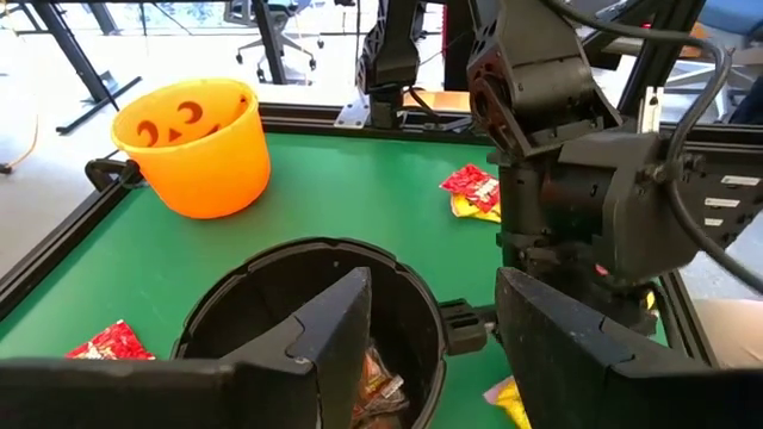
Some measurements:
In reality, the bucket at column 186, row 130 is 14.8 cm wide.
